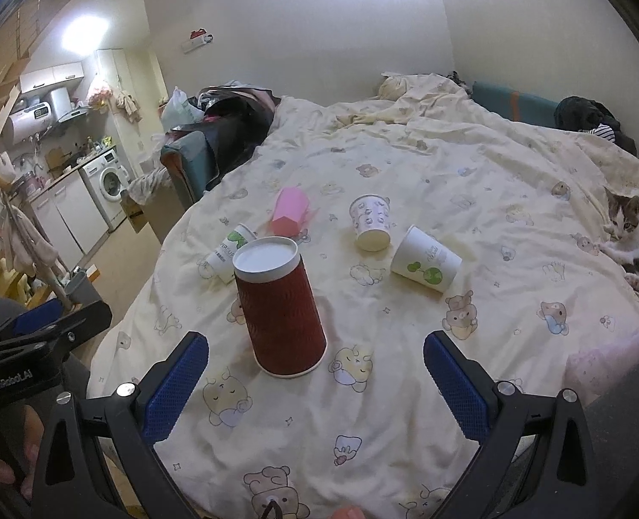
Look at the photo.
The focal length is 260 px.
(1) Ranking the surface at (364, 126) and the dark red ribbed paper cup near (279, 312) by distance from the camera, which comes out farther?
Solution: surface at (364, 126)
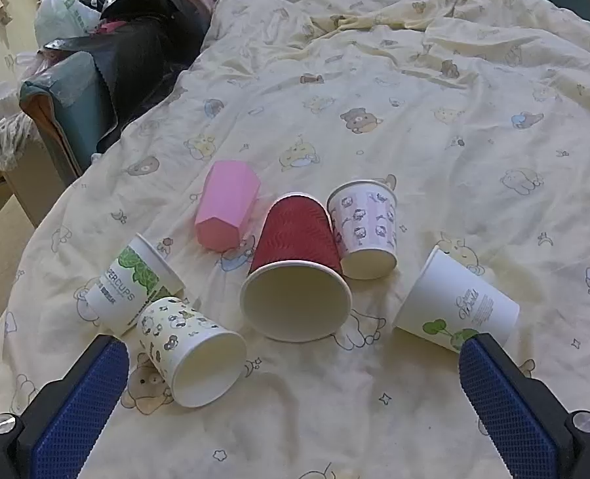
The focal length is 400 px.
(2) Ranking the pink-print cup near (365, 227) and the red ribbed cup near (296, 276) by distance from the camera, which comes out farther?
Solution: pink-print cup
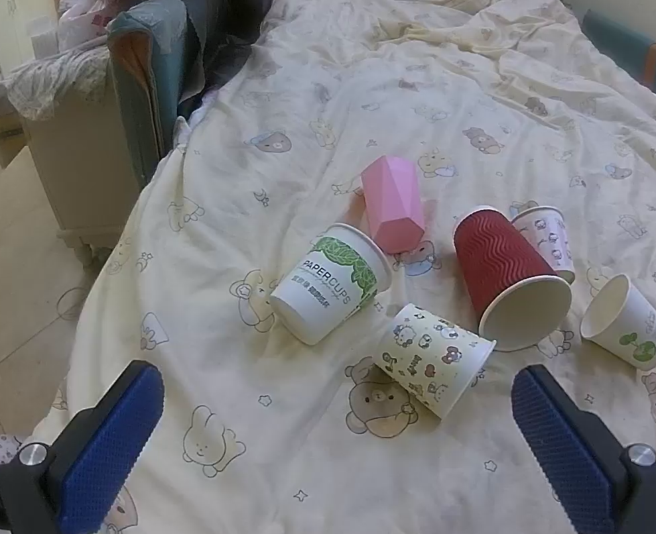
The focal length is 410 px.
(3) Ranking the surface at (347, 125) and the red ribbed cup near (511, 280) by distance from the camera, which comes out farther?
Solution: surface at (347, 125)
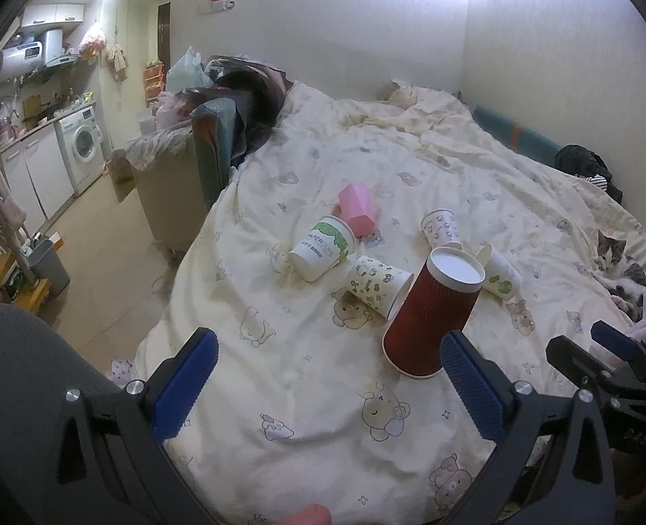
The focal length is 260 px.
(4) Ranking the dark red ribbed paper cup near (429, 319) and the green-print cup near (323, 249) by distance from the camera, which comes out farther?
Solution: green-print cup
